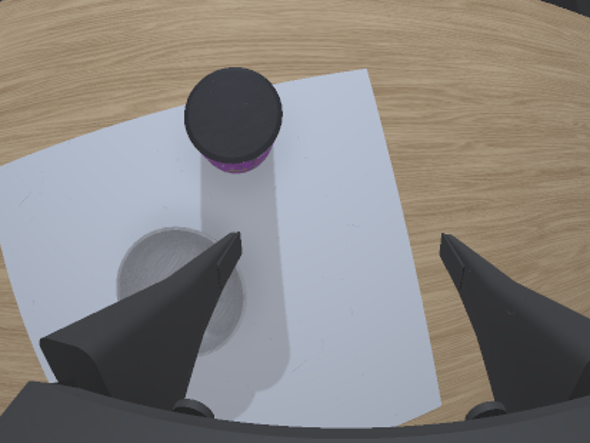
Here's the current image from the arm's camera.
The side of the gripper that the bowl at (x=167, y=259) is on is the left.
The side of the gripper that pixel (x=45, y=53) is on is the left.
The side of the gripper that the can is on is the left.
